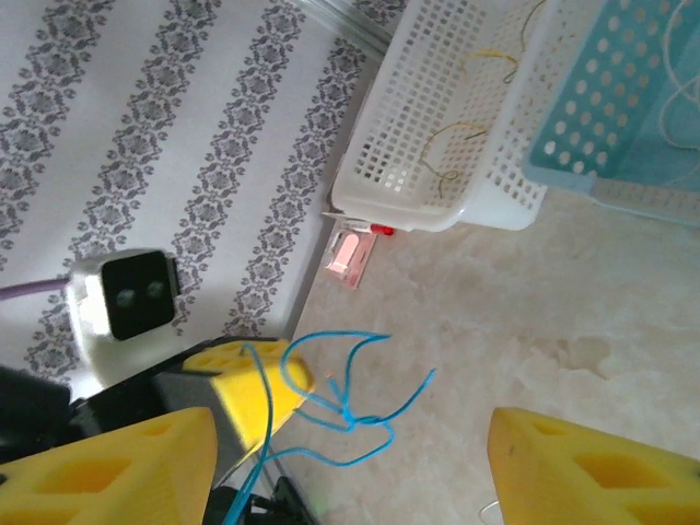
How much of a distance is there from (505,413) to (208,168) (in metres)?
0.723

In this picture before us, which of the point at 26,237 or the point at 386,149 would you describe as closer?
the point at 386,149

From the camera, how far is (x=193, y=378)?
0.188 metres

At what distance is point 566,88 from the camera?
11.25 inches

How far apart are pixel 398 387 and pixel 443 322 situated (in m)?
0.088

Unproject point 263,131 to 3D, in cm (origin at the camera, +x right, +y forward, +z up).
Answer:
(-15.4, 76.0, 23.9)

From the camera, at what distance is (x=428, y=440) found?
1.311 feet

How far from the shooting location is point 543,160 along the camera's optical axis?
294 millimetres

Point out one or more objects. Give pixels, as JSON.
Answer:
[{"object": "blue cable", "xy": [350, 421]}]

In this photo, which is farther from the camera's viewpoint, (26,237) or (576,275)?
(26,237)

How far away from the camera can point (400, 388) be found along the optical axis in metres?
0.457

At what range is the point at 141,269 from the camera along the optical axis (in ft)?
0.723

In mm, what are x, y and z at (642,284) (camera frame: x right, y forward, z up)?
(194, 282, -12)

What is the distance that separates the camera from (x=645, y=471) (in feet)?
0.220

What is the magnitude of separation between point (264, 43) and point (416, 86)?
359mm

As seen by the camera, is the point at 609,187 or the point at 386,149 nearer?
the point at 609,187

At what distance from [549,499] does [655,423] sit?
240 millimetres

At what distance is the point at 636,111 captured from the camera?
308mm
